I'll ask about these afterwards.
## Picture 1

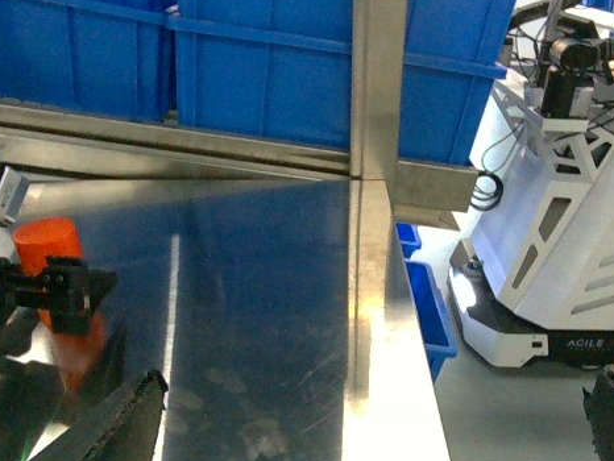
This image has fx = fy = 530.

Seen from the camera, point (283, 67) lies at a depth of 0.77 m.
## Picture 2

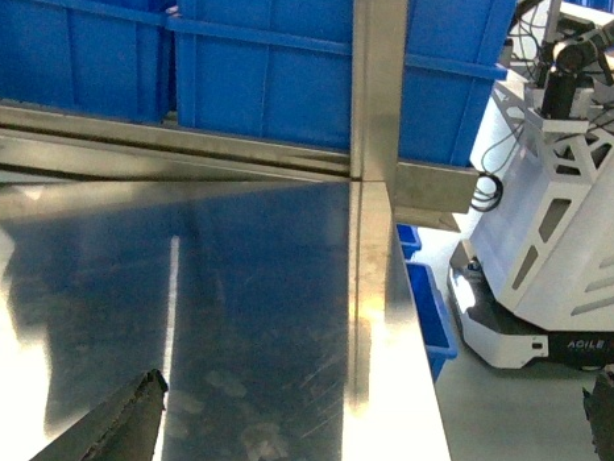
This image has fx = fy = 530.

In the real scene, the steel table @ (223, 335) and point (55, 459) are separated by 0.38 m, point to point.
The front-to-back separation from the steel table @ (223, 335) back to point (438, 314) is 0.69 m.
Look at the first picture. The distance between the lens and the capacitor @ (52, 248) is 0.43 m.
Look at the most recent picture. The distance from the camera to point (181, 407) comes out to 0.37 m.
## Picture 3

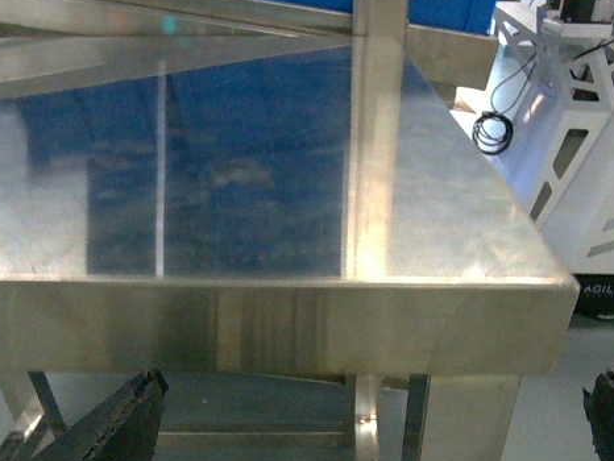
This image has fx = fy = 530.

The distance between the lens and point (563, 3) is 1.08 m.
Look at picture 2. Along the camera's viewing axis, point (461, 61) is 0.75 m out.
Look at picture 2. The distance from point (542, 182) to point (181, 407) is 1.28 m.
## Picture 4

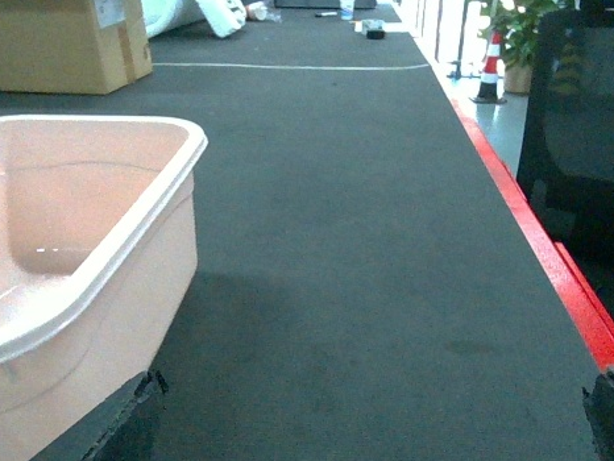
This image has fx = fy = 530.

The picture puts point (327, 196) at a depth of 0.71 m.
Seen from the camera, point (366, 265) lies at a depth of 0.55 m.
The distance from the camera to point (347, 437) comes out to 0.35 m.
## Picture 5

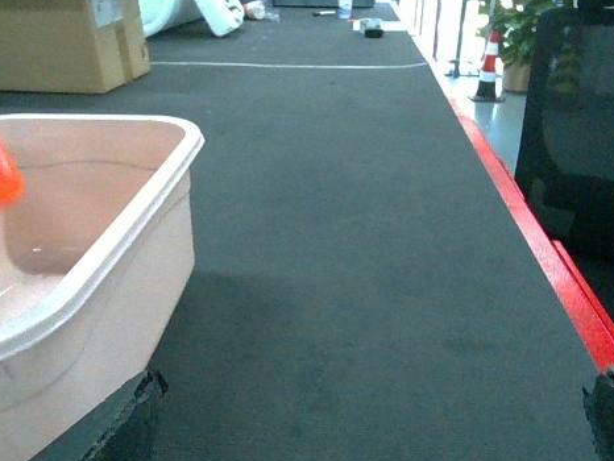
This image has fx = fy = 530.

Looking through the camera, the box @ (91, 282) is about 0.26 m away.
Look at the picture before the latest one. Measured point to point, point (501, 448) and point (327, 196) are 0.43 m apart.
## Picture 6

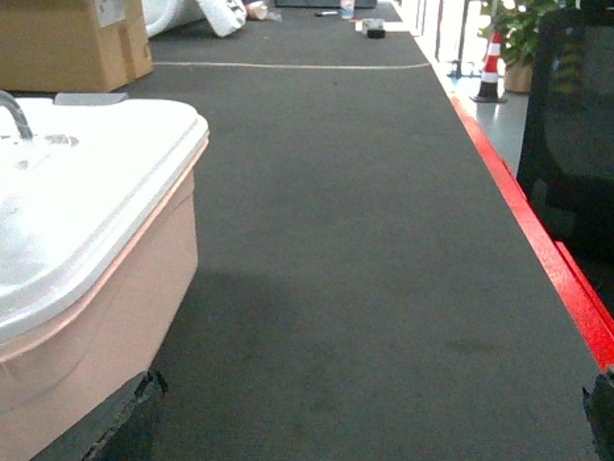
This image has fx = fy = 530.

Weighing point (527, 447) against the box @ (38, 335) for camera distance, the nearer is the box @ (38, 335).
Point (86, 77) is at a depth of 1.18 m.
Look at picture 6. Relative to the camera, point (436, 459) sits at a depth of 0.33 m.
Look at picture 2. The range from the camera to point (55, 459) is 0.08 m.
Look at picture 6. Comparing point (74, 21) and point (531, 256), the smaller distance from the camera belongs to point (531, 256).
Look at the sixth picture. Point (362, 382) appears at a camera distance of 0.40 m.
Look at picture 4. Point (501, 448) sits 0.34 m from the camera.
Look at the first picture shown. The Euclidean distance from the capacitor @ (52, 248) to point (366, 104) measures 0.43 m.
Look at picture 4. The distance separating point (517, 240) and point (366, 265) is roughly 0.19 m.
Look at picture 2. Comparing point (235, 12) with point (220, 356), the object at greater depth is point (235, 12).
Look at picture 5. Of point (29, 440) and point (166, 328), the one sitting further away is point (166, 328).
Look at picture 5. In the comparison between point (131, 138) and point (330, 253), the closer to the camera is point (131, 138).
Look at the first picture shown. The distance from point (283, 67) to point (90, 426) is 0.74 m.
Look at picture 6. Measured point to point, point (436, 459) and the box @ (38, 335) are 0.25 m apart.
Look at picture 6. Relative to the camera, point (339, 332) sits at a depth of 0.45 m.
